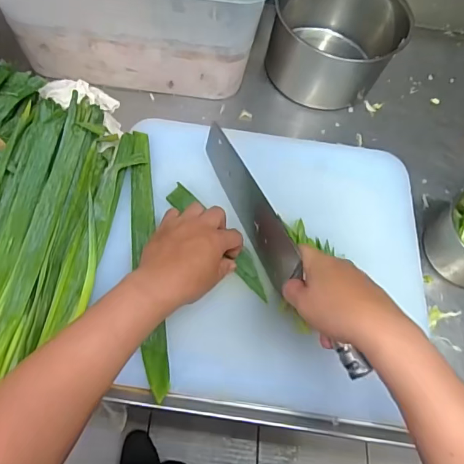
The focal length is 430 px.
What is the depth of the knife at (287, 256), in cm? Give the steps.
Edges: (207, 137), (354, 379)
Actual size across the view ≈ 32.2 cm
Size in the image = √((354 − 207)² + (379 − 137)²) = 283 px
Distance from the camera = focal length × actual size ÷ size in the image = 430 × 32.2 ÷ 283 = 48.9 cm
